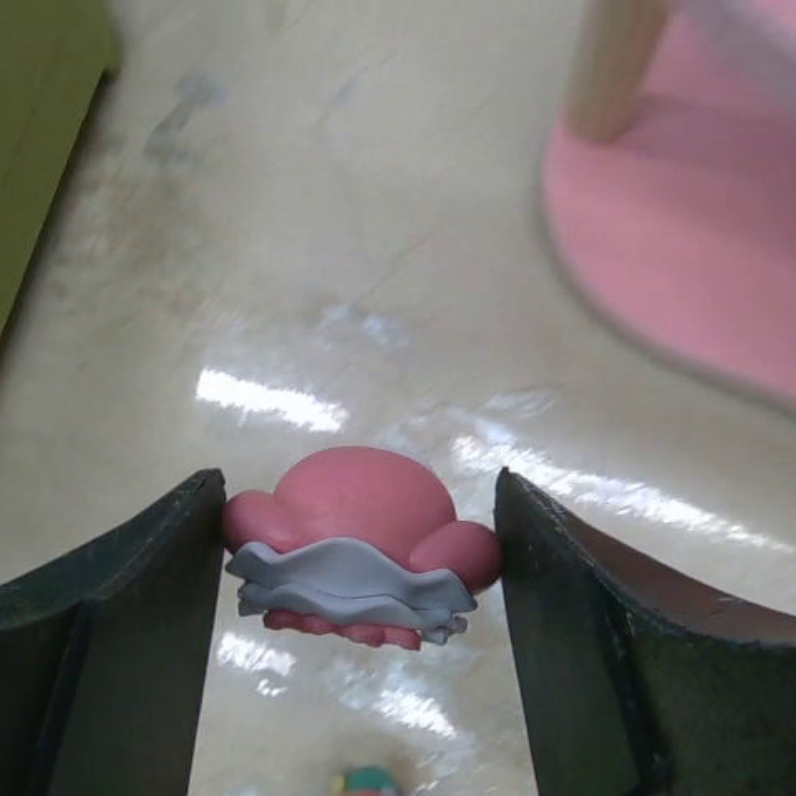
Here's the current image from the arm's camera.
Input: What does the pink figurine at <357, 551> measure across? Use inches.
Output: 1.5 in
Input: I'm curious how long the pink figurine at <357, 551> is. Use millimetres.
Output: 57 mm
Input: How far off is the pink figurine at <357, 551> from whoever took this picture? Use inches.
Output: 4.6 in
